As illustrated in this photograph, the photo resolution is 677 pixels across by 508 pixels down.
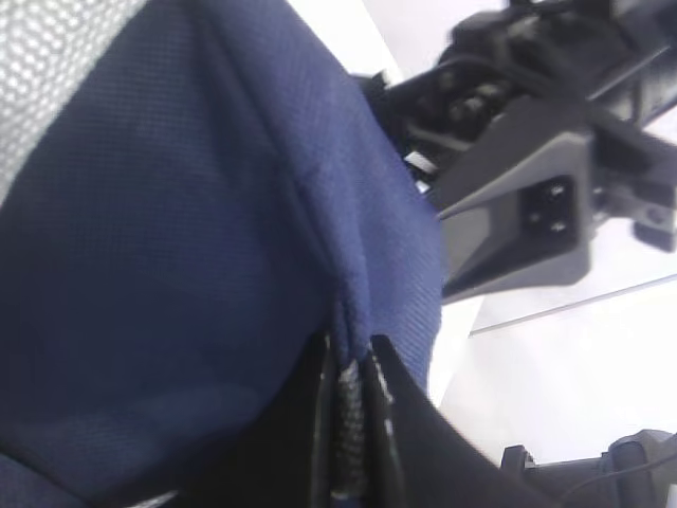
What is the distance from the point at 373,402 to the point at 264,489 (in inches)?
1.19

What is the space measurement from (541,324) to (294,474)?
3.146 feet

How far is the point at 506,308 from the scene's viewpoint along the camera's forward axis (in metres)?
0.959

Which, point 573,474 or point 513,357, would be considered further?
point 513,357

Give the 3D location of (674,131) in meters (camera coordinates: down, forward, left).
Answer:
(-0.137, 0.683, -0.437)

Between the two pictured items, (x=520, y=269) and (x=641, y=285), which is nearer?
(x=520, y=269)

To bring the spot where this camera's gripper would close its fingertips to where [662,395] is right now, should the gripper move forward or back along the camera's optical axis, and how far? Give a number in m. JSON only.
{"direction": "forward", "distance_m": 0.769}

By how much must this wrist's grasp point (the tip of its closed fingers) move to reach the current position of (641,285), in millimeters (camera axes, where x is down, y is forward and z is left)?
(46, 728, -487)

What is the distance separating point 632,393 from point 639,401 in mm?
19

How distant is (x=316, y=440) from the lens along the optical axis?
0.251 feet

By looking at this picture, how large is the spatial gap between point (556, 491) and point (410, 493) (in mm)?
626

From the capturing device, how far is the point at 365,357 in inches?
4.06

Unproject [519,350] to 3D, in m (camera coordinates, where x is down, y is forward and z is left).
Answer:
(0.214, 0.982, -0.340)

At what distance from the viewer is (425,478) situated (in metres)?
0.066

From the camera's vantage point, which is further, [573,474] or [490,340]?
[490,340]

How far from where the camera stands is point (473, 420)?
3.631 feet

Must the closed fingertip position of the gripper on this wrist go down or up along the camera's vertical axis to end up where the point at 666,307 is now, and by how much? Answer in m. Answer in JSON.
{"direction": "down", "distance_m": 0.080}

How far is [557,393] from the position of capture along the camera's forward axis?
0.980 meters

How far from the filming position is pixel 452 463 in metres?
0.070

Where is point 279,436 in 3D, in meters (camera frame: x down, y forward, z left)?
(0.029, 0.077, 0.009)

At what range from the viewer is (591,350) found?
91.9 cm

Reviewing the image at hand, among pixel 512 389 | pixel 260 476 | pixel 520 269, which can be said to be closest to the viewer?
pixel 260 476

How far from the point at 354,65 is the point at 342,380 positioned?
0.631m

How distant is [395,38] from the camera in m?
0.832

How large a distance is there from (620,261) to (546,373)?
258mm

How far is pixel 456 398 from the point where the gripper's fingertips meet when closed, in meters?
1.053

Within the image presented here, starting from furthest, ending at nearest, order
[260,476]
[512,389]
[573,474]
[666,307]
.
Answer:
[512,389] → [666,307] → [573,474] → [260,476]
